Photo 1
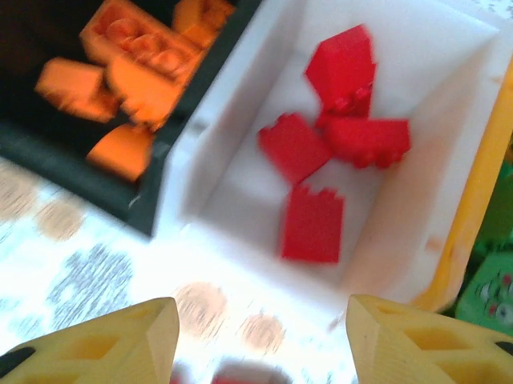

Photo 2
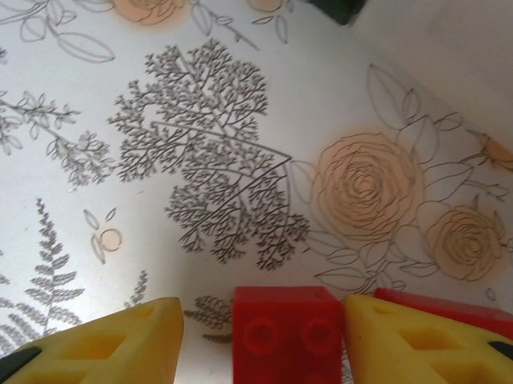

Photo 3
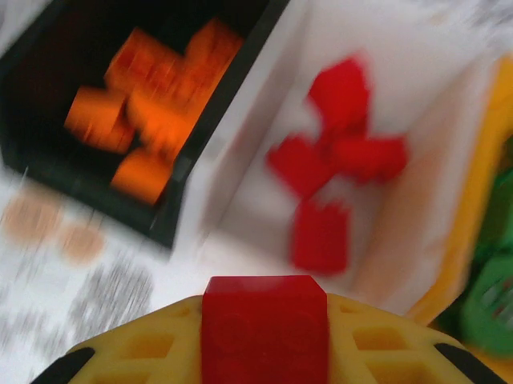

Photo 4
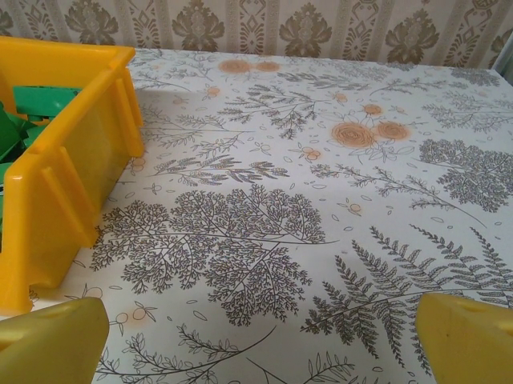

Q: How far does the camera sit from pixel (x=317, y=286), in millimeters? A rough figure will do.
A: Roughly 185 mm.
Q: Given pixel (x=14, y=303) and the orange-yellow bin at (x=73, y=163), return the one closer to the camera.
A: Pixel (x=14, y=303).
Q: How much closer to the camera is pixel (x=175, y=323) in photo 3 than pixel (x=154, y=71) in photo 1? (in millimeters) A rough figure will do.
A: 123 mm.
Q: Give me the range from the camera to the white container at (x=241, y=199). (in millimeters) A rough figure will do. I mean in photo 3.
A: Roughly 221 mm.
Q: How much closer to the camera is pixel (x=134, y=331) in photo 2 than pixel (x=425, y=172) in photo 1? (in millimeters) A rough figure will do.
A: 87 mm.
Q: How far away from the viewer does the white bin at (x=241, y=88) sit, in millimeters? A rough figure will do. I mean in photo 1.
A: Roughly 144 mm.
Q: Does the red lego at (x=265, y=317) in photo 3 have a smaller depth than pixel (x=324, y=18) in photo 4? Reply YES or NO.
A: YES.
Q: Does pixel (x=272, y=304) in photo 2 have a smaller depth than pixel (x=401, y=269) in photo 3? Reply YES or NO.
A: YES.
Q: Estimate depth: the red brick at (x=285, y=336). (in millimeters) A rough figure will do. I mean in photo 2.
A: Roughly 86 mm.
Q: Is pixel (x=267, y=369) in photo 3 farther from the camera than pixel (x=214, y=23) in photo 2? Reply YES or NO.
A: NO.
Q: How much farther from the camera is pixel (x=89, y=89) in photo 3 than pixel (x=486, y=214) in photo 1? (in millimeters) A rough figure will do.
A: 49 mm.
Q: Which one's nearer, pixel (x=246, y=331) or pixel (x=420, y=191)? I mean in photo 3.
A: Pixel (x=246, y=331).
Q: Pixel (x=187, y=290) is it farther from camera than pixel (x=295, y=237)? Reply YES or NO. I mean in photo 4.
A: NO.
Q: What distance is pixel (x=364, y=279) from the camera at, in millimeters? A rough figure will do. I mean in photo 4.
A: Roughly 190 mm.
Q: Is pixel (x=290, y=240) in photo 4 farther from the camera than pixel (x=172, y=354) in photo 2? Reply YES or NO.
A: YES.
